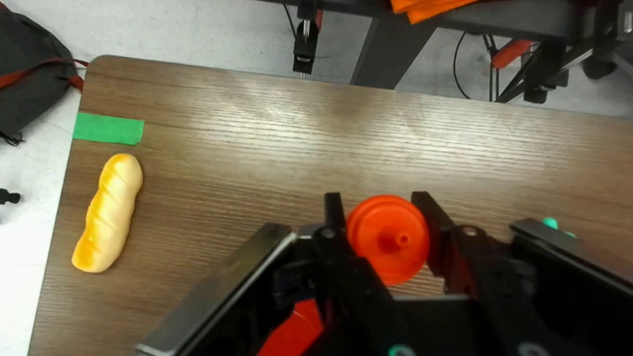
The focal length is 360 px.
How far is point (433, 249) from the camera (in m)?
0.126
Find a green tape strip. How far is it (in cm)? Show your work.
Position in the image: (97, 127)
Endpoints: (75, 125), (142, 134)
Size in pixels = sqrt((142 - 75)^2 + (134 - 125)^2) = 68 px
Real size ≈ 5.9 cm
Distance from the camera = focal length * real size / size in pixels = 360 * 5.9 / 68 = 31.2 cm
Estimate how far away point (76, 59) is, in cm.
104.5
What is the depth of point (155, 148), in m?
0.322
